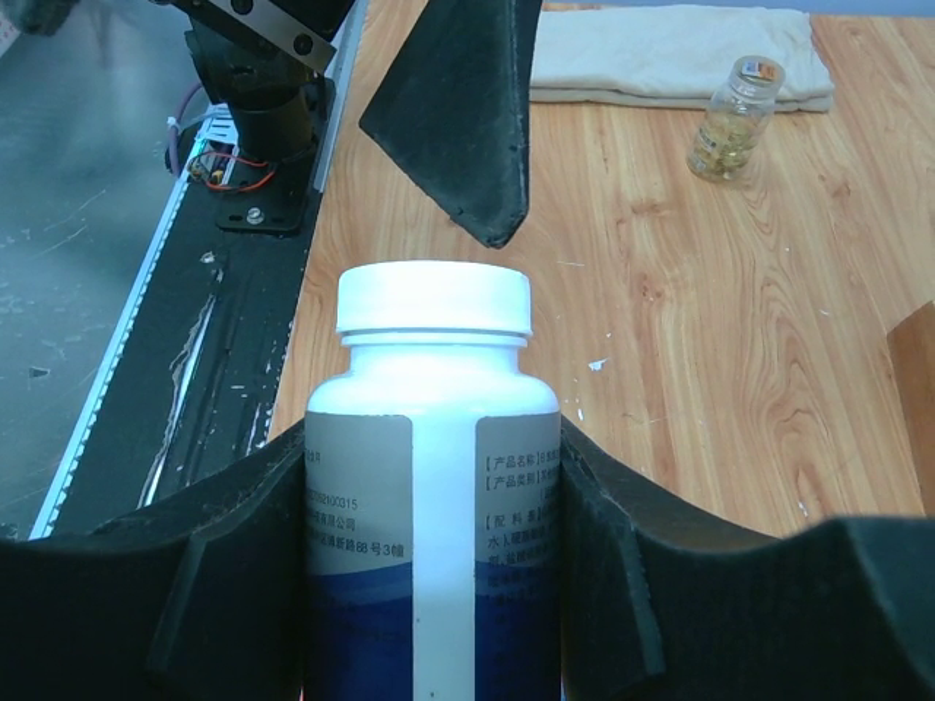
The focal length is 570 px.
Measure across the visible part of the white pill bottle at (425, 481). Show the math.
Physical size ~ 4.5 cm
Edges: (306, 481), (557, 481)
Size in the image = 557 - 306 = 251 px
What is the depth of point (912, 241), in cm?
47.9
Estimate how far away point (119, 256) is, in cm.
44.6
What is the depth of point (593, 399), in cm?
39.8
